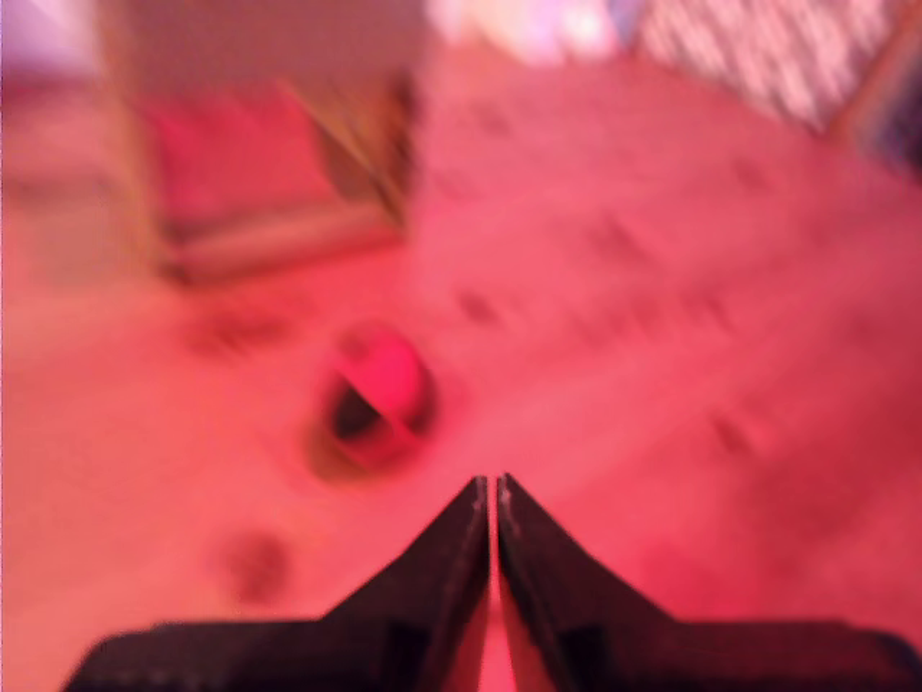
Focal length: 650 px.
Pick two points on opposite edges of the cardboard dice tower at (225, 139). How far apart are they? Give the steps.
Physical span: about 15.8 cm
Edge pixels: (115, 139), (412, 139)
Span in pixels = 412 - 115 = 297 px
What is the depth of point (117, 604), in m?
0.238
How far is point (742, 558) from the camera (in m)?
0.280
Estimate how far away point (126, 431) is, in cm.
29.7
